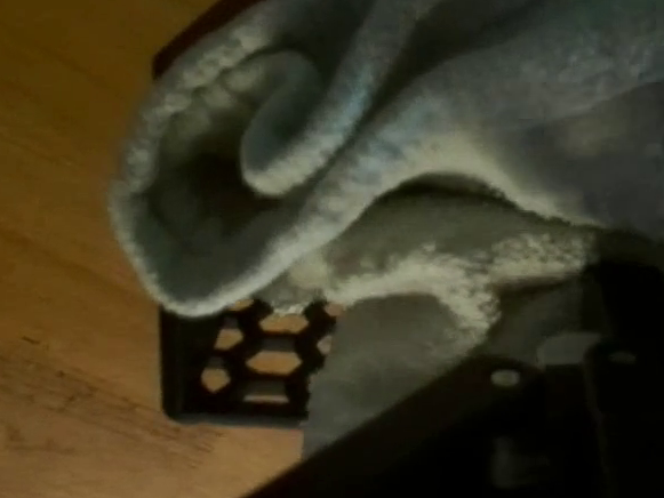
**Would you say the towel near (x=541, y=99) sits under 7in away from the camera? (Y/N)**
Y

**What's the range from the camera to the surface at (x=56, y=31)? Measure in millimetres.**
293mm

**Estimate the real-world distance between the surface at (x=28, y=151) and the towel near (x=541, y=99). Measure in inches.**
8.7in

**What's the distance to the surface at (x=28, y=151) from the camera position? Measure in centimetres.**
31.3cm

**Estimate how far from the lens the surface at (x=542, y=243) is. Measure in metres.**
0.154m

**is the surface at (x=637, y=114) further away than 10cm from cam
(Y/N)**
Y

